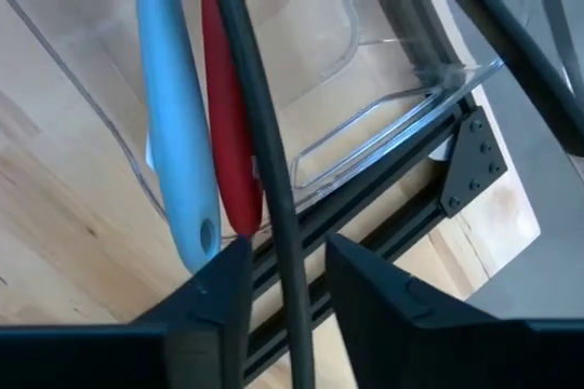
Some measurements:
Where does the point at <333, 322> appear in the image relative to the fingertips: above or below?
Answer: Below
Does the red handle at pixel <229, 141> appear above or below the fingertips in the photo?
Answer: Above
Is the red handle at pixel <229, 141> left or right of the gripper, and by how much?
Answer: Left by 0.021 m
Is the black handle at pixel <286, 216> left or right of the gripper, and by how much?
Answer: Left by 0.004 m
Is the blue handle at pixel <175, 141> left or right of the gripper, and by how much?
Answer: Left by 0.038 m
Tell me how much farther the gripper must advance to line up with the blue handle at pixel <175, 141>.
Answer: 0.014 m
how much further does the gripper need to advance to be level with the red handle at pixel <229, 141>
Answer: 0.019 m
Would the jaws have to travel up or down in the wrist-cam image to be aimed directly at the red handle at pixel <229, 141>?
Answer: Up
